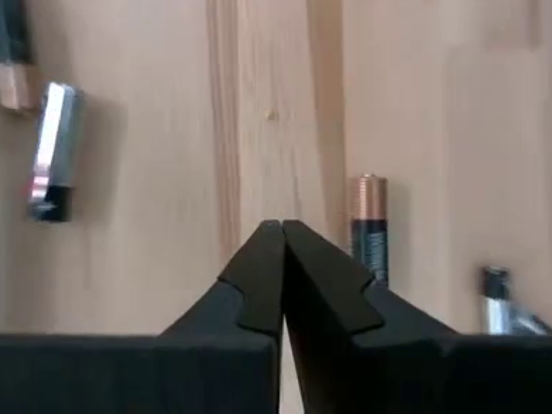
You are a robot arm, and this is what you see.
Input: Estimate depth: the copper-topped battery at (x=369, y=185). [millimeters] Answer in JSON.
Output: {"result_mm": 187}
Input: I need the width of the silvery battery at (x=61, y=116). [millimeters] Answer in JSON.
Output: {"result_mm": 13}
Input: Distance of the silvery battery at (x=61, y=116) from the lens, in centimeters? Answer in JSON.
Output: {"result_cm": 16.4}
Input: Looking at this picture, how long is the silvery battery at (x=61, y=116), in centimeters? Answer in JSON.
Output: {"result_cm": 5.0}
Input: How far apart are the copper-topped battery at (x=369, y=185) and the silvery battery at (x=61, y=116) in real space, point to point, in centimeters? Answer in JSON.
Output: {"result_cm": 12.2}
